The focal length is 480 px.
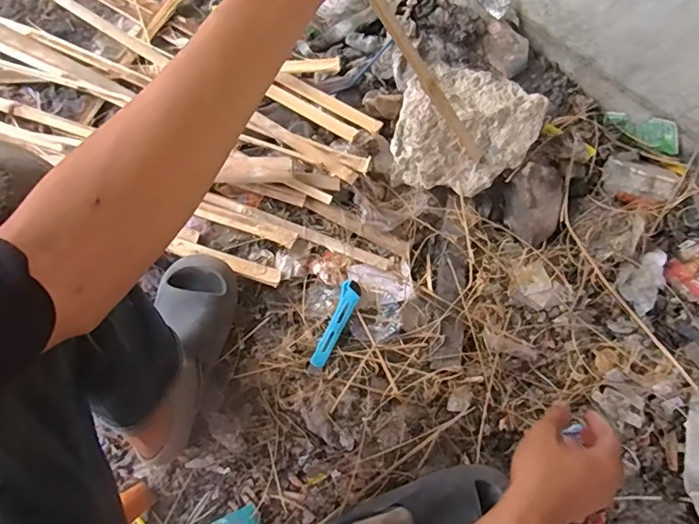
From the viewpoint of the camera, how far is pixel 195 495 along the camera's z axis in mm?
724

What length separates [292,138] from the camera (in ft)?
2.606

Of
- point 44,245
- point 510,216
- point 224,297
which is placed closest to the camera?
point 44,245

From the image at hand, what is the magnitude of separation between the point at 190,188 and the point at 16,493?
257 millimetres

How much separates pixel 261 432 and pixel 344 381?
0.488 feet

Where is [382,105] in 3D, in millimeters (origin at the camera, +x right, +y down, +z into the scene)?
(59, -276, 851)

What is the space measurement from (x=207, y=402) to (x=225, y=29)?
1.896ft

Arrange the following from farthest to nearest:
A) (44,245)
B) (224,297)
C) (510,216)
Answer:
(510,216), (224,297), (44,245)

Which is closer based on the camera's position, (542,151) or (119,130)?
(119,130)

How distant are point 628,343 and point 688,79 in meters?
0.411

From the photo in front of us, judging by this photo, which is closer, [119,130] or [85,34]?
[119,130]

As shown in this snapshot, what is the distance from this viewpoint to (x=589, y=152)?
825 millimetres

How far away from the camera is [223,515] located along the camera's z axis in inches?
28.00

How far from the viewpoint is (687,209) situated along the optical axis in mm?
793

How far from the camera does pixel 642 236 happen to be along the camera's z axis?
2.657ft

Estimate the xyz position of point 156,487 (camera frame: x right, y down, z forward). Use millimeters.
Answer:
(-290, 339, 726)

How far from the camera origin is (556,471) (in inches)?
16.14

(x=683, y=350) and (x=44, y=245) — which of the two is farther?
(x=683, y=350)

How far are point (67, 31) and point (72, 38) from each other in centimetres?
1.8

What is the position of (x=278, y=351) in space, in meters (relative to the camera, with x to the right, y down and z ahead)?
(-0.111, 0.140, 0.751)

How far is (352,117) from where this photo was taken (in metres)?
0.850

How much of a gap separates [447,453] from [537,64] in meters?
0.690

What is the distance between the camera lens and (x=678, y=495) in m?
0.711
